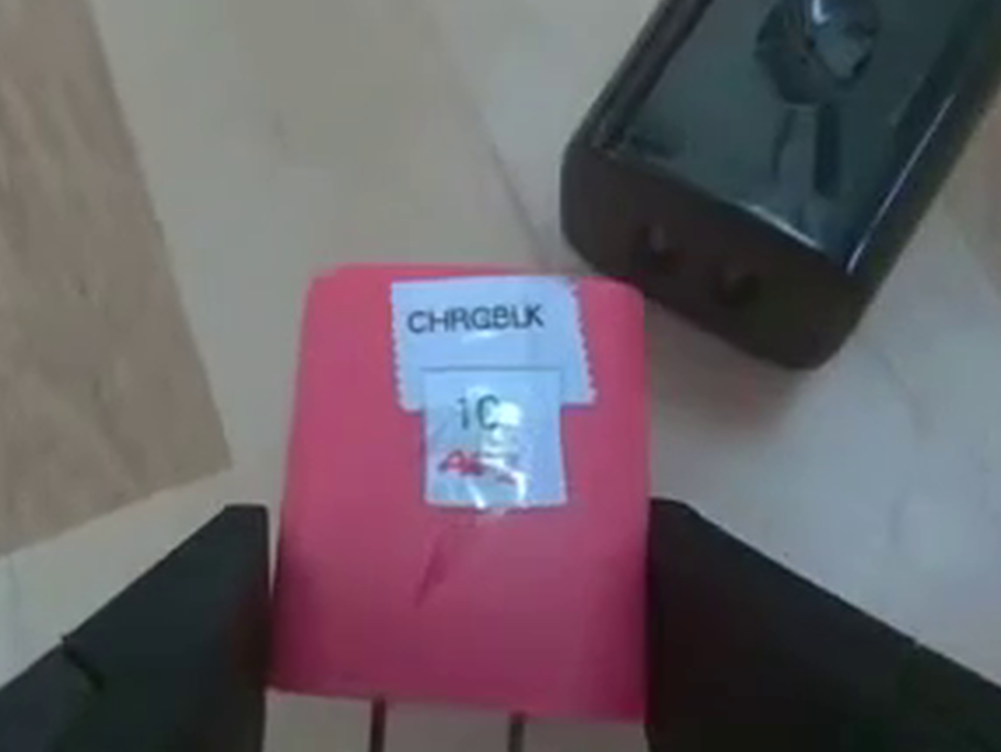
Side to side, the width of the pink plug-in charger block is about 3.0 cm.
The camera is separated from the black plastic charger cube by 10.3 cm.
